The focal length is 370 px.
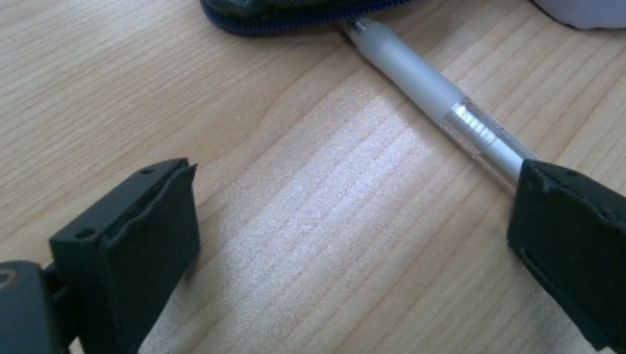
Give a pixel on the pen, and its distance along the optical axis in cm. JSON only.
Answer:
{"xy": [433, 100], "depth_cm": 10.8}

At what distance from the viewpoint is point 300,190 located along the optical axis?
106 mm

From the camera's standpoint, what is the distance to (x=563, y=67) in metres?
0.123

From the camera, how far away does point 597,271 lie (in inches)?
2.51

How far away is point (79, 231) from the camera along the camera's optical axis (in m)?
0.062

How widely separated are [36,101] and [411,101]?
11.9cm

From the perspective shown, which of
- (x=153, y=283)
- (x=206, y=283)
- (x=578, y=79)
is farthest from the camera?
(x=578, y=79)

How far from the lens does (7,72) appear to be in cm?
12.8

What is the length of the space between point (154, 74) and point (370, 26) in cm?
7.3

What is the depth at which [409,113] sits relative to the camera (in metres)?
0.116

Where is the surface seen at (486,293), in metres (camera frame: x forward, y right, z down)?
(0.092, 0.045, 0.030)

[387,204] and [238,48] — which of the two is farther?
[238,48]

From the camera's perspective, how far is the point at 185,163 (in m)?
0.089

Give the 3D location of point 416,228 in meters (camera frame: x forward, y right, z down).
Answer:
(0.100, 0.028, 0.014)

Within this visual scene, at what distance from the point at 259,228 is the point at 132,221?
3.9 cm

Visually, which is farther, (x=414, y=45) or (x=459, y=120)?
(x=414, y=45)

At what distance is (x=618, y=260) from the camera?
0.059 m
